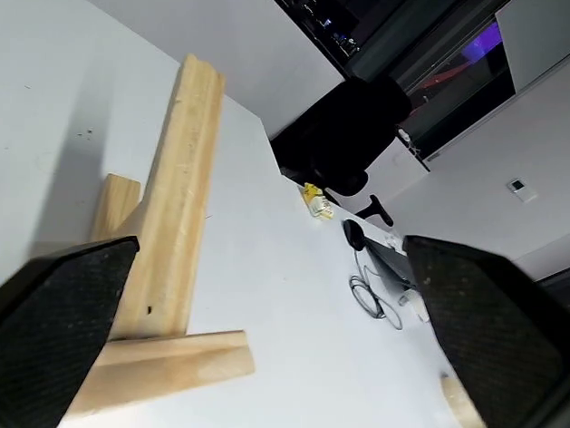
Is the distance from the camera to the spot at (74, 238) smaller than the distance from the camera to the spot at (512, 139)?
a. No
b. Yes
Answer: b
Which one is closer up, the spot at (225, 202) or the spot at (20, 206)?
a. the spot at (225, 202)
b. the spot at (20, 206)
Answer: b
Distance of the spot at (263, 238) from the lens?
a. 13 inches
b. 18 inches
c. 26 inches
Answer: b
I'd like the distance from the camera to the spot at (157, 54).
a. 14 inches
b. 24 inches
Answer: b
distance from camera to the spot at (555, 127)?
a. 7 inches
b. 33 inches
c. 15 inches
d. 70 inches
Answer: d
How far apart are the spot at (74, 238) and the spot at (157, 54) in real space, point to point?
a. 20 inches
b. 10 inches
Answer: a
